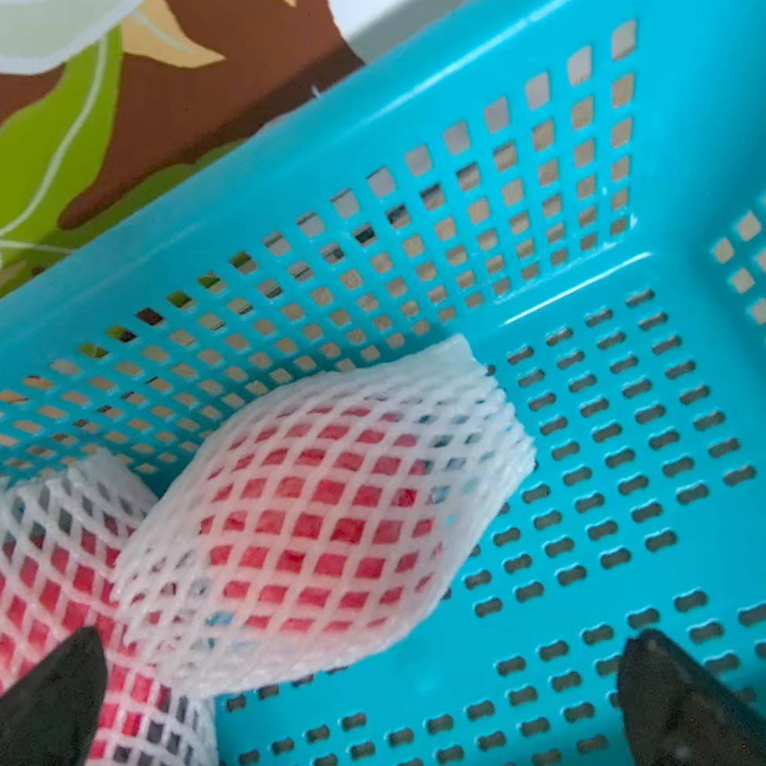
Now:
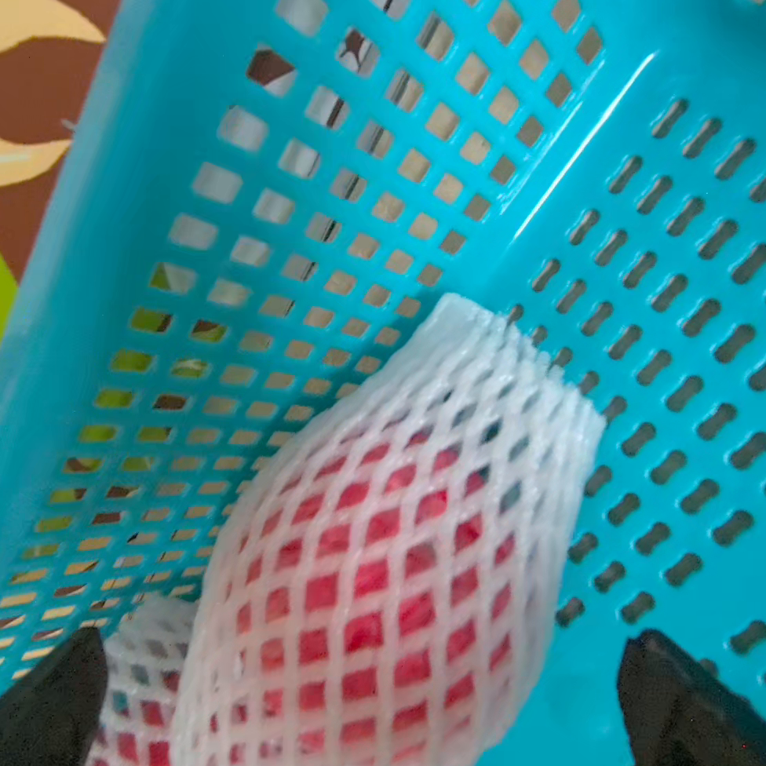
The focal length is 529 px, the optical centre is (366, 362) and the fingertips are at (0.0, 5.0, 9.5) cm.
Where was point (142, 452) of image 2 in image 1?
[165, 348]
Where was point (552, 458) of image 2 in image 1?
[502, 473]
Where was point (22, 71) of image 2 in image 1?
out of view
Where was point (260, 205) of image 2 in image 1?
[391, 213]
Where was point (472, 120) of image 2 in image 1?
[534, 231]
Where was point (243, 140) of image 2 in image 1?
[413, 169]
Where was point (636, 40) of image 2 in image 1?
[645, 239]
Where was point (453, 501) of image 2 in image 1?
[435, 470]
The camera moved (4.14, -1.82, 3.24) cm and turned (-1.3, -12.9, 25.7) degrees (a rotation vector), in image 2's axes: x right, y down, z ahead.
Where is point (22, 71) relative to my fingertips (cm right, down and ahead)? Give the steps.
In image 1: out of view, so can't triangulate
Depth by eye ≈ 14.0 cm
Right of the camera ≈ -9.1 cm
Down from the camera ≈ -7.2 cm
Offset = (right, down, depth) - fingertips = (-9.1, -7.2, 14.0) - (0.0, 5.0, 9.5) = (-9.1, -12.2, 4.5) cm
Would the fingertips close on that exact spot? no
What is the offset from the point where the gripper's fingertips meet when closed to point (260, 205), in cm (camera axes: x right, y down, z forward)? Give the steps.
In image 1: (391, 213)
Lens distortion: small
Without the rotation = (391, 213) rotated by (1.3, 12.9, -25.7) degrees = (437, 174)
Parallax in x = 437 - 260 = 177 px
Pixels from centre = 437 - 366 = 71 px
Depth = (focal length · move right - pixels from centre · move ahead) / parallax = (529 · 4.14 - 71 · 3.24) / 177 = (2190.06 - 230.04) / 177 = 1960.02 / 177 = 11.1 cm
Right of the camera ≈ -2.2 cm
Down from the camera ≈ -3.1 cm
Offset = (right, down, depth) - fingertips = (-2.2, -3.1, 11.1) - (0.0, 5.0, 9.5) = (-2.2, -8.1, 1.6) cm
Would the fingertips close on that exact spot? no
